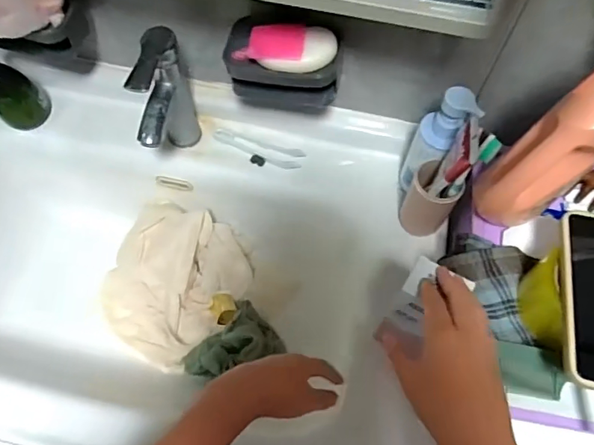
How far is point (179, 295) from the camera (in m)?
0.644
